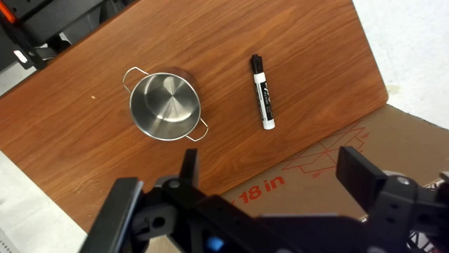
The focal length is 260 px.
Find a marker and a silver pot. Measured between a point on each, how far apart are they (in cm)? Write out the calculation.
Marker: at (263, 95), depth ≈ 40.9 cm
Silver pot: at (165, 105), depth ≈ 41.7 cm
Gap in the image plane ≈ 15.9 cm
Depth gap = 41.7 - 40.9 = 0.8 cm
Total distance = sqrt(gap in the image plane^2 + depth gap^2) = sqrt(15.9^2 + 0.8^2) = 15.9 cm
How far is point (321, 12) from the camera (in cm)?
38.3
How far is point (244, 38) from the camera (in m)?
0.39
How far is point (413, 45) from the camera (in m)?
1.08
